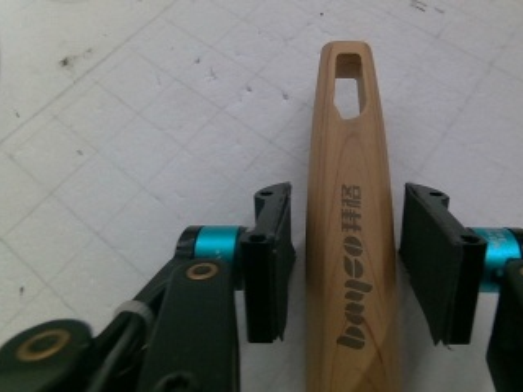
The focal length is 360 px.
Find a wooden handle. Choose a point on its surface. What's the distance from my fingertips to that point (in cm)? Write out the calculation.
Where the fingertips would meet: at (344, 219), depth ≈ 11.4 cm
Wooden handle: at (350, 249), depth ≈ 8.8 cm
Forward = object depth - fingertip depth = 8.8 - 11.4 = -2.6 cm
Right of the fingertips ≈ -0.1 cm
Down from the fingertips ≈ 0.6 cm
Total distance = sqrt(forward^2 + right^2 + down^2) = sqrt((-2.6)^2 + (-0.1)^2 + 0.6^2) = 2.7 cm
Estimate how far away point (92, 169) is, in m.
0.122
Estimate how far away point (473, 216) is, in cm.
11.5
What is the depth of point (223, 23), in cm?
14.8
